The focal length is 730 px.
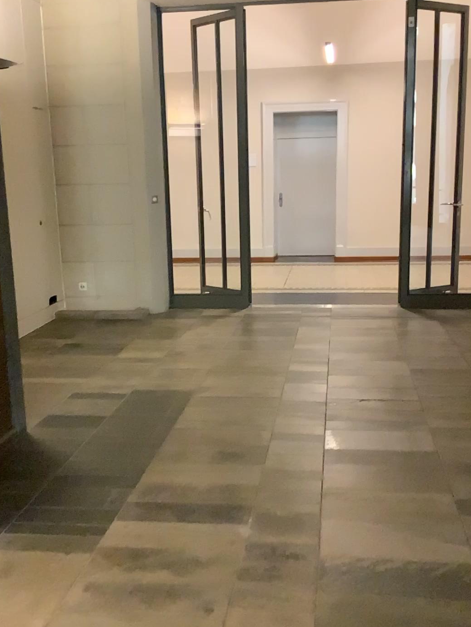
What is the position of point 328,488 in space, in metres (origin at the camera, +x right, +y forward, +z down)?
(0.44, 3.42, 0.83)

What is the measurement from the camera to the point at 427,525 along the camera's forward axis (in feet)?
10.00

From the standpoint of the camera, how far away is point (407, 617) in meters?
2.44

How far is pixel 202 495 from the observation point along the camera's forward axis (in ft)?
11.2

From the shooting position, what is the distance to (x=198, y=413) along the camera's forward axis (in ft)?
14.9

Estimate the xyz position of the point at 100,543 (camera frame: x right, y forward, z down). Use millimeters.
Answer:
(-557, 2999, 946)

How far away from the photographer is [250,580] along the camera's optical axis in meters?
2.69

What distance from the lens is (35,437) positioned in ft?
13.7

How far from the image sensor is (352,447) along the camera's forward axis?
3906mm

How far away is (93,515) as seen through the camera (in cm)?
324

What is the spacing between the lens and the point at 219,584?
2679mm
